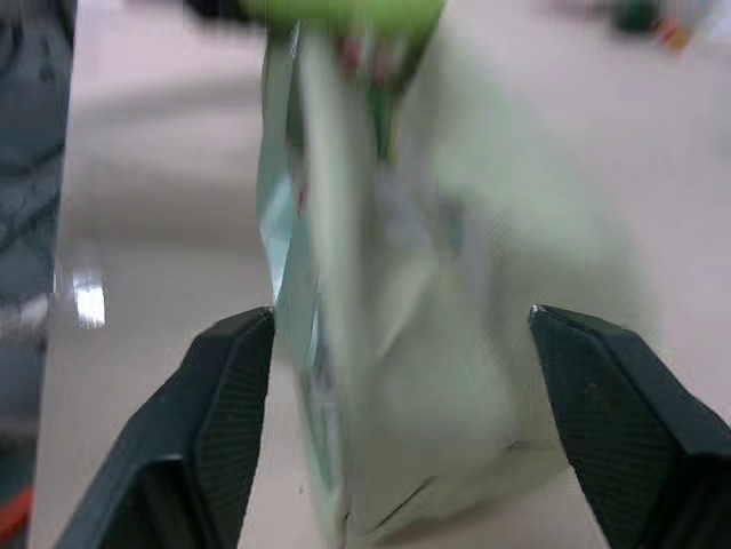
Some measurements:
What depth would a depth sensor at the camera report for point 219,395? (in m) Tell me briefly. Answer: The estimated depth of point 219,395 from the camera is 0.065 m.
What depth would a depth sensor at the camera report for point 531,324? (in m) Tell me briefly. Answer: The estimated depth of point 531,324 from the camera is 0.101 m.
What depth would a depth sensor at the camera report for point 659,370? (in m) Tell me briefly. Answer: The estimated depth of point 659,370 from the camera is 0.068 m.
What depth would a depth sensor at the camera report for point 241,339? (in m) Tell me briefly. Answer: The estimated depth of point 241,339 from the camera is 0.079 m.
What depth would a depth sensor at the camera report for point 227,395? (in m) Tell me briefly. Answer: The estimated depth of point 227,395 from the camera is 0.068 m.
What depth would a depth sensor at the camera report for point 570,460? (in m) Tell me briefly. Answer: The estimated depth of point 570,460 from the camera is 0.082 m.
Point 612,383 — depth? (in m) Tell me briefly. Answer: Along the camera's viewing axis, point 612,383 is 0.070 m out.
